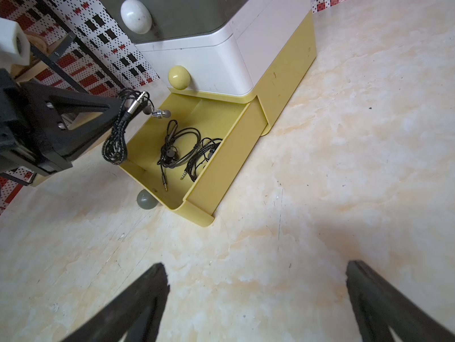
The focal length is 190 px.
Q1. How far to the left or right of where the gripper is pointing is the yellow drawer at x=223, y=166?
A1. 0.044 metres left

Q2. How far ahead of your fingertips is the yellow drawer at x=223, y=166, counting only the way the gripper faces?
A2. about 0.158 metres

